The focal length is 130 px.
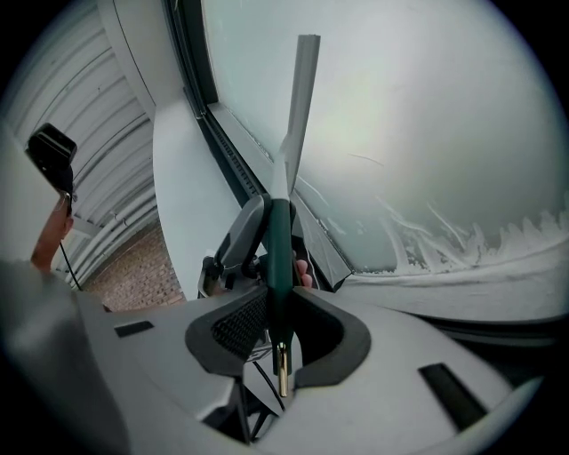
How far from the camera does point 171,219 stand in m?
0.33

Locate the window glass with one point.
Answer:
(427,124)

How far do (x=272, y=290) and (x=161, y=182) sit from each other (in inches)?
20.99

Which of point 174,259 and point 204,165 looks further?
point 204,165

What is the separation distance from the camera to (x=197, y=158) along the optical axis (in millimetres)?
402

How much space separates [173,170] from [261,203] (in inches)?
19.27

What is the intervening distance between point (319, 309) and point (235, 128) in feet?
1.58

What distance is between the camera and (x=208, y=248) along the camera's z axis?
1.023ft

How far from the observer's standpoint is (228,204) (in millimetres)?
349

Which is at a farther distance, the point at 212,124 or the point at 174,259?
the point at 212,124

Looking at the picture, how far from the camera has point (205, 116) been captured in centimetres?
39.8

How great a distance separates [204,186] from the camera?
368 millimetres

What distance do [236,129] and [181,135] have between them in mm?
328

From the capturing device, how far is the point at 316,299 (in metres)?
0.08

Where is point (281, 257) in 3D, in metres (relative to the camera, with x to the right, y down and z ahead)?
(-0.001, 0.027, 0.104)

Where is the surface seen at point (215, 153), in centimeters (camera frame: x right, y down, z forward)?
(-21.3, -22.3, 37.5)

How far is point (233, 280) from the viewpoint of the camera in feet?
0.48

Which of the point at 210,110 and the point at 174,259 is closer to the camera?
the point at 174,259
